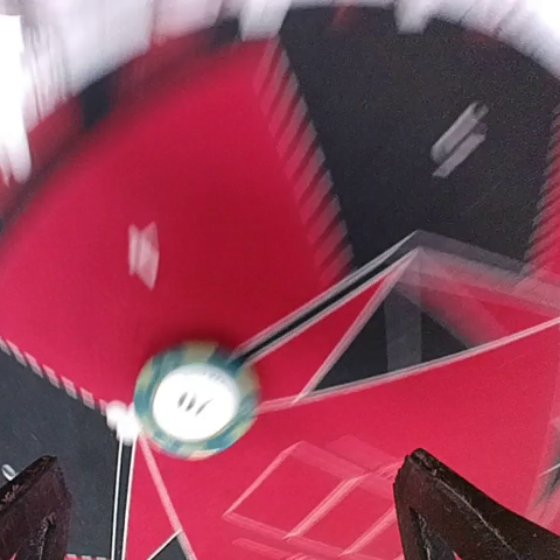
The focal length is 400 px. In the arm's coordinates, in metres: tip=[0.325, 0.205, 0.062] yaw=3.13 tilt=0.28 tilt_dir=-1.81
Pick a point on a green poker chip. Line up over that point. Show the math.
Green poker chip: at (195, 396)
Spot straight below the gripper: (223, 410)
Gap right in the image ≈ -0.009 m
Gap up in the image ≈ 0.006 m
Image right, in the arm's axes = (cos(yaw), sin(yaw)) = (cos(3.13), sin(3.13)) = (-1.000, 0.012)
Image up, in the arm's axes = (-sin(yaw), cos(yaw)) = (-0.012, -1.000)
Move = gap right · image right + gap up · image up = -0.009 · (-1.000, 0.012) + 0.006 · (-0.012, -1.000) = (0.009, -0.006) m
Target = tip + move = (0.325, 0.205) + (0.009, -0.006) = (0.334, 0.199) m
Length of the move = √(0.009² + (-0.006)²) = 0.011 m
Lined up before the move (within 0.02 m)? 0.011 < 0.02, so yes
